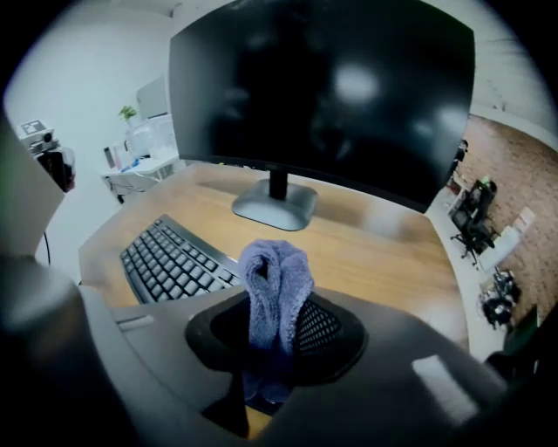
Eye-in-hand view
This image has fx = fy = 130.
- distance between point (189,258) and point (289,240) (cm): 16.8
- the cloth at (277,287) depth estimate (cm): 7.9
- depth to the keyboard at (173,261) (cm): 16.3
